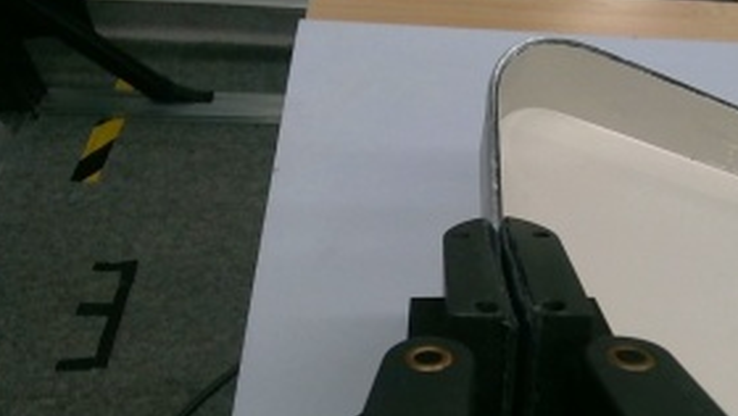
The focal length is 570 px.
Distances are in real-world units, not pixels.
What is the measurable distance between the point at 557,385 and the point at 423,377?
0.066 feet

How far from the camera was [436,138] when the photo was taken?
0.876ft

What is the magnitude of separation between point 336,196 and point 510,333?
17.1cm

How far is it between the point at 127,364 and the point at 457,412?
90.5 centimetres

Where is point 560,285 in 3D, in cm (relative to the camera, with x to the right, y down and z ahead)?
(2.8, 1.1, 8.0)

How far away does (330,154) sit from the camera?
259 millimetres

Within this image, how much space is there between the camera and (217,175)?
1131 millimetres

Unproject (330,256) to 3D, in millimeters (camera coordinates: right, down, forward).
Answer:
(-14, 19, 221)

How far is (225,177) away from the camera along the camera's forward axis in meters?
1.128

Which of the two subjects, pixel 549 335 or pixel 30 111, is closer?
pixel 549 335

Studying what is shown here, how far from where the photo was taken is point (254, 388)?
18.4 centimetres

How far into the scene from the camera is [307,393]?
0.599 feet

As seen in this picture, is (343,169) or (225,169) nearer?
(343,169)

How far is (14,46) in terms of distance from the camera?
3.843 feet

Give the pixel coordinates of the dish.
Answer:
(699, 288)

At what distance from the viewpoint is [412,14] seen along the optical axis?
1.253ft

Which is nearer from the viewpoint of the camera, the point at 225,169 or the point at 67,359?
the point at 67,359
